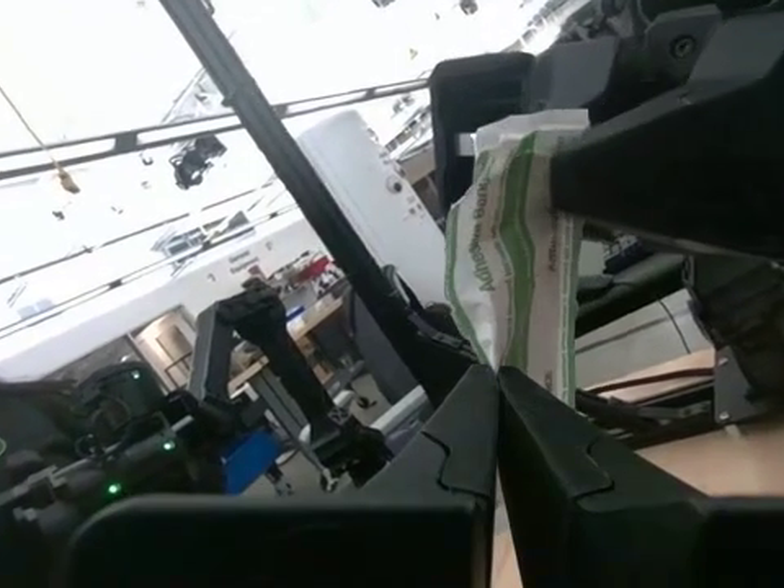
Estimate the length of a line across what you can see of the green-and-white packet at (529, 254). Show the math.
Real size ≈ 2.8 cm
Opposite edges: (447, 251), (576, 257)
Size in pixels = √((576 − 447)² + (257 − 251)²) = 129 px
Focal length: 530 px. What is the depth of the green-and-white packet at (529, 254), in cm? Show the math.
Depth = focal length × real size / size in pixels = 530 × 2.8 / 129 = 11.5 cm
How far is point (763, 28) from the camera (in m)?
0.127
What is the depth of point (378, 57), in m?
3.925
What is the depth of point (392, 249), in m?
3.601
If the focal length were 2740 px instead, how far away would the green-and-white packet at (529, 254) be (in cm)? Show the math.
Depth = focal length × real size / size in pixels = 2740 × 2.8 / 129 = 59.5 cm
